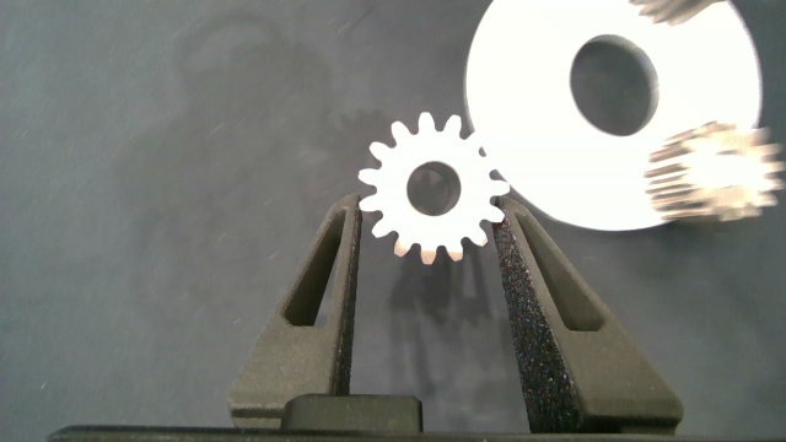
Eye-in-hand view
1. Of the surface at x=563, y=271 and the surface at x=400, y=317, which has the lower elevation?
The surface at x=400, y=317 is lower.
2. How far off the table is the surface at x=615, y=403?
Its height is 12.6 centimetres.
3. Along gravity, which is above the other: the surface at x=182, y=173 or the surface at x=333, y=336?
The surface at x=333, y=336 is higher.
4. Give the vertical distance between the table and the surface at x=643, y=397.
It's 12.5 centimetres up.
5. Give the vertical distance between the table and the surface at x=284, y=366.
Its height is 11.7 centimetres.
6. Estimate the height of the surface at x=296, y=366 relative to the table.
Its height is 11.8 centimetres.
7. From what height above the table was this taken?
It's 18.9 centimetres up.
